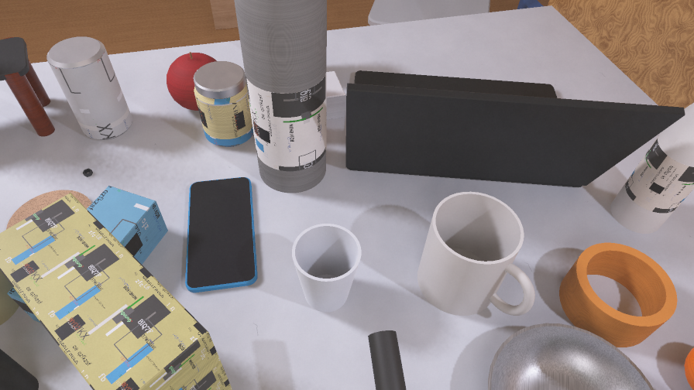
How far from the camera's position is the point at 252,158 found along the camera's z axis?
0.65 metres

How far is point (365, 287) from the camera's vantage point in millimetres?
526

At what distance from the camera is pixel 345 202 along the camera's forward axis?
604mm

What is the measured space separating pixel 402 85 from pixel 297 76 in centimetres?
30.1

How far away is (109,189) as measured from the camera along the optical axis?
0.53m

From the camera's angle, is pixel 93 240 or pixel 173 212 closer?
pixel 93 240

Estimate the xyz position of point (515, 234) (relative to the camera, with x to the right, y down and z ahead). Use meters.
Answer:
(0.164, 0.038, 0.472)

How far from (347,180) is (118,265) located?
36.4 cm

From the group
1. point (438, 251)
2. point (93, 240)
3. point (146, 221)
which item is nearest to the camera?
point (93, 240)

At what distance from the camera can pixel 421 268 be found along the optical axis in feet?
1.68

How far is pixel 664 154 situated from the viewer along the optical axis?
0.52m

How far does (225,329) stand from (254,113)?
0.760 ft

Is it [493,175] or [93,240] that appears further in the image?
[493,175]

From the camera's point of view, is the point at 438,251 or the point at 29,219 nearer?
the point at 29,219

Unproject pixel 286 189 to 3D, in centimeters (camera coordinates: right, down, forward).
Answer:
(-7.5, -0.7, 60.5)

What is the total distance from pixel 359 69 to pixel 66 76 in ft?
1.37

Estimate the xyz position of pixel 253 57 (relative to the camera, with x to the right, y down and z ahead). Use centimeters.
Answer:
(-9.1, -13.4, 47.2)

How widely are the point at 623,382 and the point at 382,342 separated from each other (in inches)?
10.02

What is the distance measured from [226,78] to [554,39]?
1.983 feet

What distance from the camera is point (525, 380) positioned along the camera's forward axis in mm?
462

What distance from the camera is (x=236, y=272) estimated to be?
20.58 inches

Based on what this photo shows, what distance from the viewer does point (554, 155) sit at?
55.0cm

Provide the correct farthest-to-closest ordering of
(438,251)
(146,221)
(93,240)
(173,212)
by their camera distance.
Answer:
(173,212), (146,221), (438,251), (93,240)
